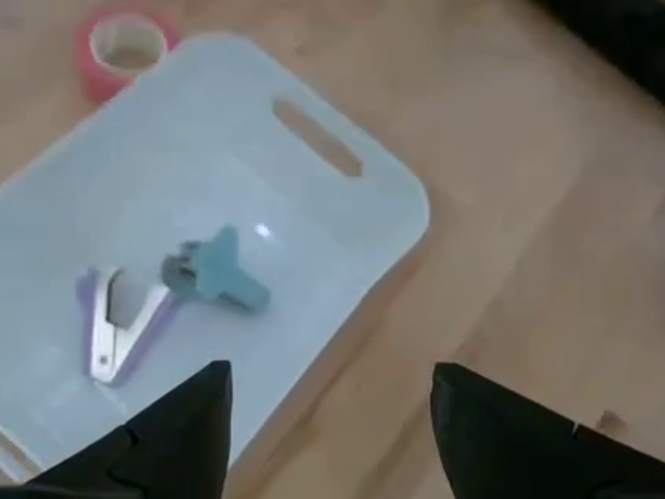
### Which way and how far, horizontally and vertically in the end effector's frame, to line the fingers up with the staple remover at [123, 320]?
8.9 cm left / 4.6 cm down

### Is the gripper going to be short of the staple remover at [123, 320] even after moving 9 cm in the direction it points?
Yes

